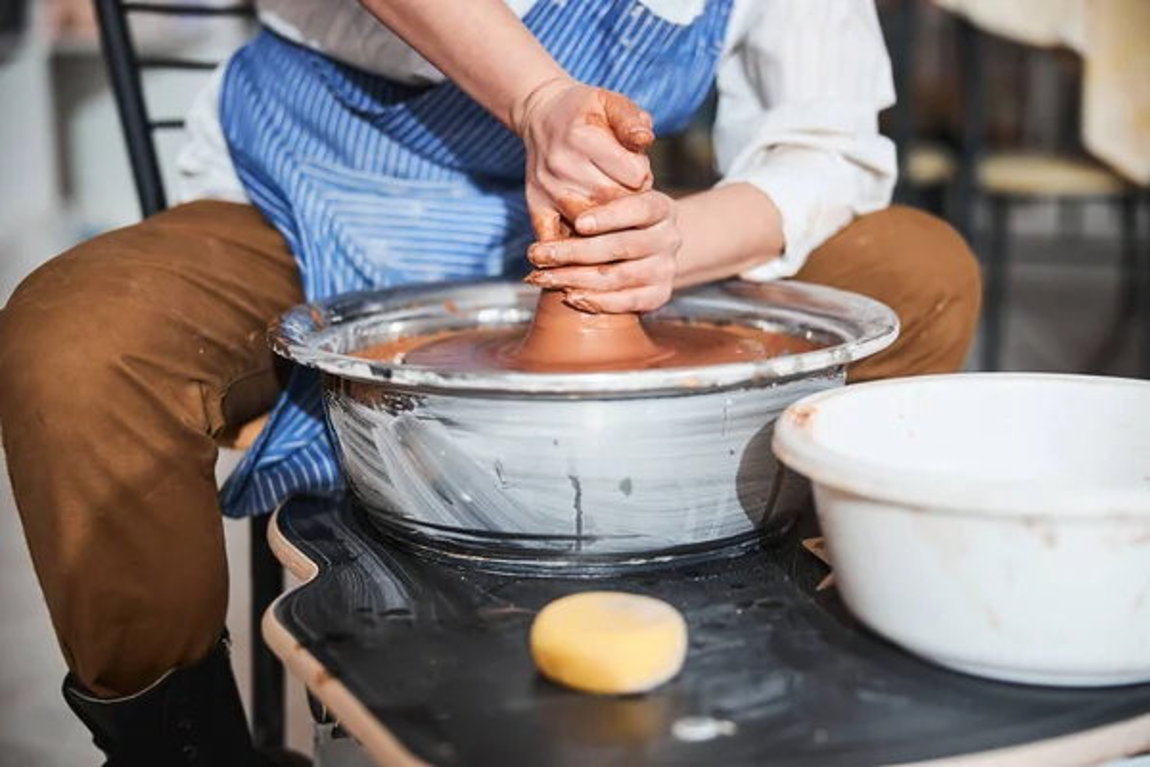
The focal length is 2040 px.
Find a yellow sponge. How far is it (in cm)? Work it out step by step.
Location: (608, 643)
Opposite edges: (531, 641), (685, 645)
Size in pixels = √((685 - 531)² + (645 - 641)²) = 154 px
Physical size ≈ 8.5 cm
Distance from the camera = focal length · physical size / size in pixels = 2040 · 8.5 / 154 = 112.6 cm
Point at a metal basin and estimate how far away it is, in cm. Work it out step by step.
Location: (570, 426)
Opposite edges: (334, 426), (892, 340)
Size in pixels = √((892 - 334)² + (426 - 340)²) = 565 px
Physical size ≈ 35.1 cm
Distance from the camera = focal length · physical size / size in pixels = 2040 · 35.1 / 565 = 126.7 cm
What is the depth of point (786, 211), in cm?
155.9
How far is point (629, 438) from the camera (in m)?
1.237
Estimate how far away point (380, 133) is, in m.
1.610
